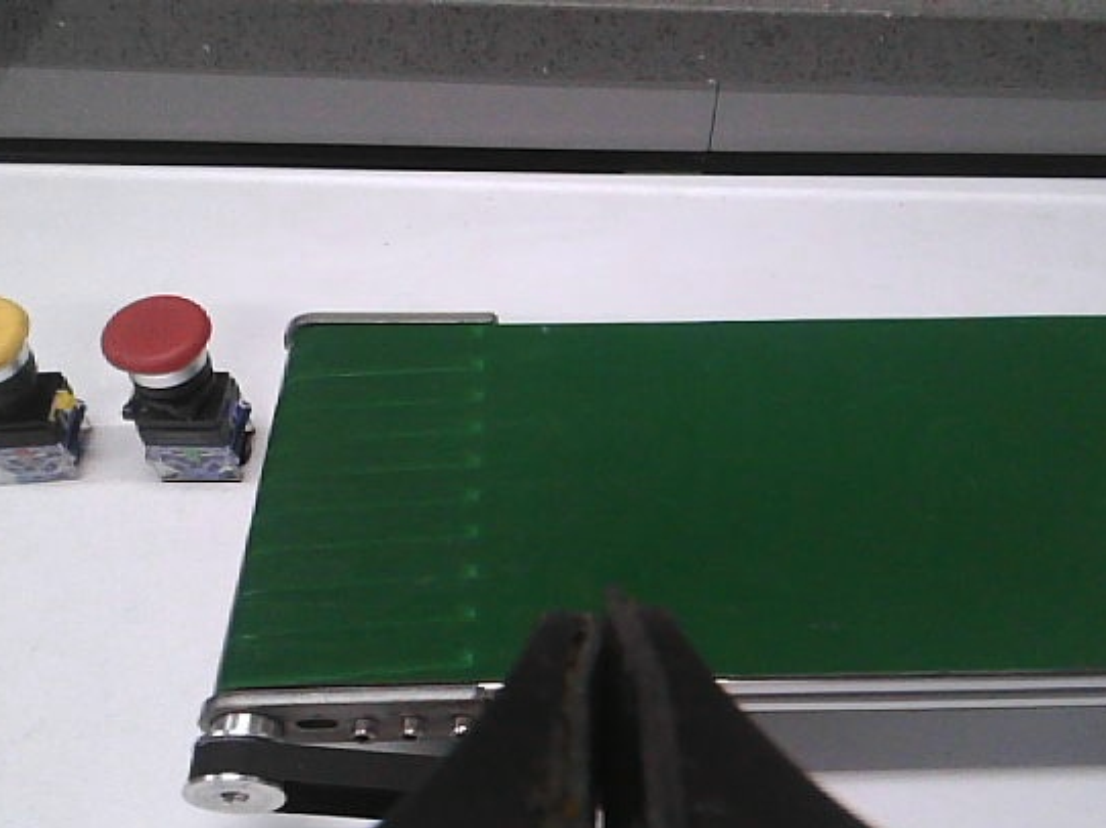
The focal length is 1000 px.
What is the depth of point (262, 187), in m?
0.54
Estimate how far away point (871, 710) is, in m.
0.31
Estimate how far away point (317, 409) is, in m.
0.36
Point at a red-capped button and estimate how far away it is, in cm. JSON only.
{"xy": [156, 336], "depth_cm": 36.7}
